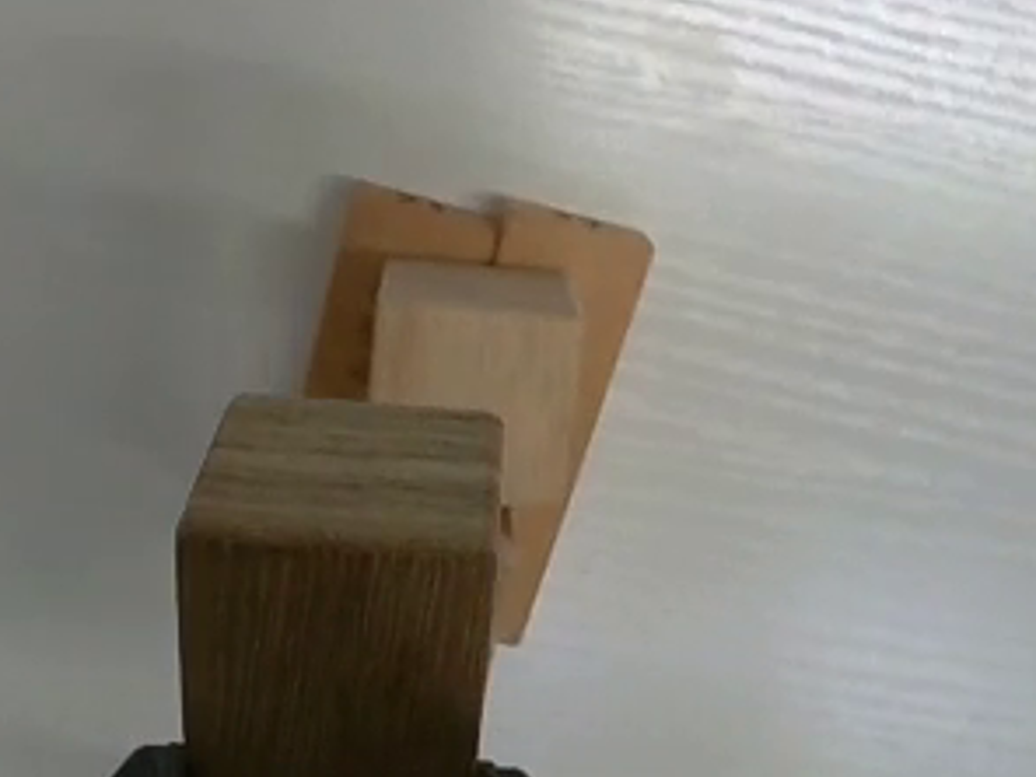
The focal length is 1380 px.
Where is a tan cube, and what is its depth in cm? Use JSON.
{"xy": [470, 337], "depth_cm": 19.6}
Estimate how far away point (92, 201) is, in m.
0.233
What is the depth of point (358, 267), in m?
0.222
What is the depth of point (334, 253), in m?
0.235
